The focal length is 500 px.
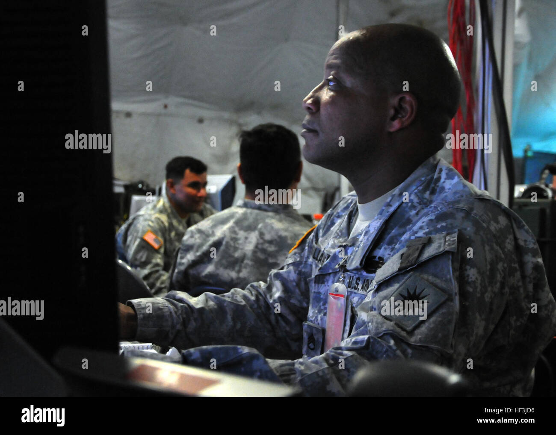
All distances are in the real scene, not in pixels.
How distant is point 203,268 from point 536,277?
4.34ft

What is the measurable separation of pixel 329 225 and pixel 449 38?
0.95 meters

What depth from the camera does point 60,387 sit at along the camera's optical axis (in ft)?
1.33

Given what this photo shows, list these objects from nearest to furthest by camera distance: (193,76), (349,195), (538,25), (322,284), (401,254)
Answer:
(401,254) → (322,284) → (349,195) → (538,25) → (193,76)

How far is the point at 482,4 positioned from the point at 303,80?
376 centimetres

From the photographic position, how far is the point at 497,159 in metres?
1.68

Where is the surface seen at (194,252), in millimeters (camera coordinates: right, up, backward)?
(-333, -140, -1988)

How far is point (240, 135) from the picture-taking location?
214 centimetres

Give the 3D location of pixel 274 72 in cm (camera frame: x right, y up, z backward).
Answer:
(-3, 151, -518)

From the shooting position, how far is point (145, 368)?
1.06 ft

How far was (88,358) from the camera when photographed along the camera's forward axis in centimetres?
34

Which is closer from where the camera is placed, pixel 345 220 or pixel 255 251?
pixel 345 220

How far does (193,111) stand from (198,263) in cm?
430

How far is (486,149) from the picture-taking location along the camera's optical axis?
1688mm

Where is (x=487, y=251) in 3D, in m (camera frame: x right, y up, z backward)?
(0.34, -0.05, -0.80)

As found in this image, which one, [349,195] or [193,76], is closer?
[349,195]

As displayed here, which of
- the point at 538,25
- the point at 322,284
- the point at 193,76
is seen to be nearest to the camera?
the point at 322,284

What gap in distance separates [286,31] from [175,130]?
6.89 ft

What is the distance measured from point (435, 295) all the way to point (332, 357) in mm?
177

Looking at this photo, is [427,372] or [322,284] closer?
[427,372]

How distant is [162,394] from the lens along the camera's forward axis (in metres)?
0.28

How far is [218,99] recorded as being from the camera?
228 inches
